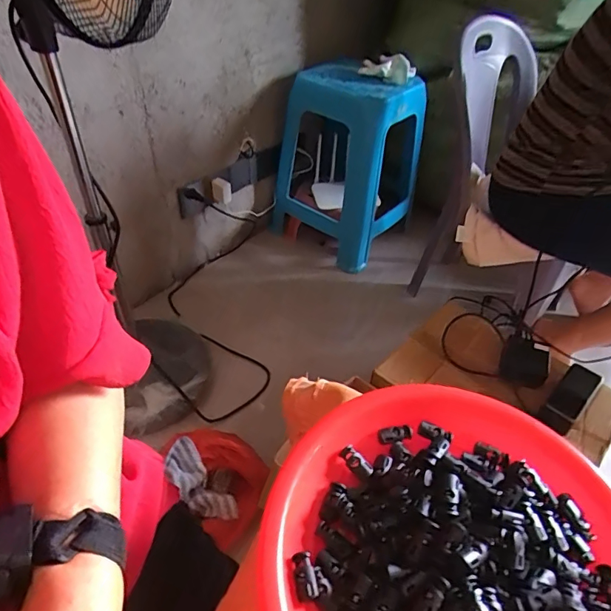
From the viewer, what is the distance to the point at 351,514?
317 mm

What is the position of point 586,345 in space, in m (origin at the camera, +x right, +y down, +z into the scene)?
(0.634, 0.089, 1.027)

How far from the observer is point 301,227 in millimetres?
1344

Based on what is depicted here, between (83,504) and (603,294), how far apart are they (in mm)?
1347

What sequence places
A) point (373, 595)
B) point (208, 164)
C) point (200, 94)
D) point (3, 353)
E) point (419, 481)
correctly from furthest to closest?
point (208, 164), point (200, 94), point (419, 481), point (373, 595), point (3, 353)

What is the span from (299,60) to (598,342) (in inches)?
39.74

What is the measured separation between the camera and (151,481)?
1.306ft

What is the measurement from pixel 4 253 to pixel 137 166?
0.83 metres

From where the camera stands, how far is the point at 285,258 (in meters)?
1.37

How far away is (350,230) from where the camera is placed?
1335 mm

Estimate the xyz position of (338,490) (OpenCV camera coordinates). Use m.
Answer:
(0.024, 0.136, 0.334)

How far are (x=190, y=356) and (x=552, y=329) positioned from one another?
2.796ft

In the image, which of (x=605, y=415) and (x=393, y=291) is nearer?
(x=605, y=415)

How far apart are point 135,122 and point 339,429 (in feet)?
2.71

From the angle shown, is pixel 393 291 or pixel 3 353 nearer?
pixel 3 353

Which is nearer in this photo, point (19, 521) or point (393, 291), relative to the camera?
point (19, 521)

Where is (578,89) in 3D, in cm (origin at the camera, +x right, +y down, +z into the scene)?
(45.8, -36.2, 76.3)

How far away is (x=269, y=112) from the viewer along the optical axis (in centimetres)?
124.6

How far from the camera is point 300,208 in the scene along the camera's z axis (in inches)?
53.79

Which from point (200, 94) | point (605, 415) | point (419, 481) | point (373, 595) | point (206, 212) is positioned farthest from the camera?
point (206, 212)

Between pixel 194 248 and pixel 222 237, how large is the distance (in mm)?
86

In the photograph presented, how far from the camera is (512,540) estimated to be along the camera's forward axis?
28.9 centimetres

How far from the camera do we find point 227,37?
1.07m
